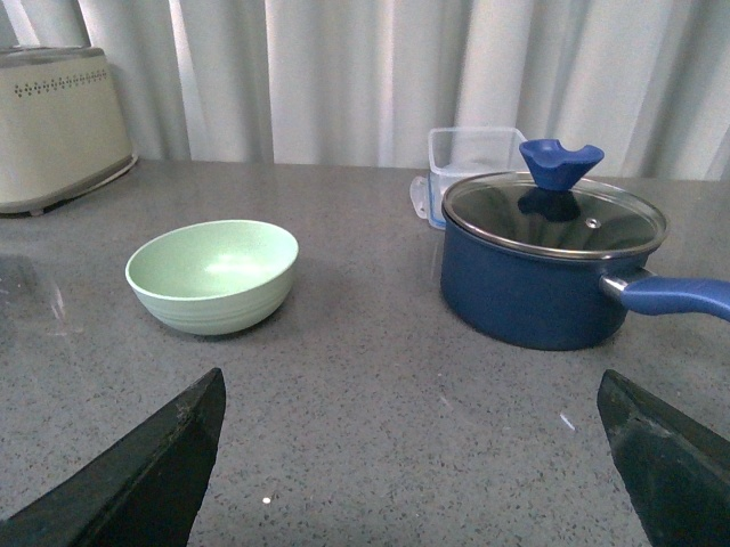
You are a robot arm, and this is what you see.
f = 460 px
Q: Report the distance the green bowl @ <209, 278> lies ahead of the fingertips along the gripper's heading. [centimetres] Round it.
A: ~29 cm
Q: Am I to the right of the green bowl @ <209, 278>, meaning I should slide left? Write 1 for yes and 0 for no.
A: 1
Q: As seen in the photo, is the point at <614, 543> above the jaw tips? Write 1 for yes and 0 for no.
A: 0
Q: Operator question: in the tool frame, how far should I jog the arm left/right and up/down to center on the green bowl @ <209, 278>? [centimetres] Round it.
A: 15 cm left, 14 cm down
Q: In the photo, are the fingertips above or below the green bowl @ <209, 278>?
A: below
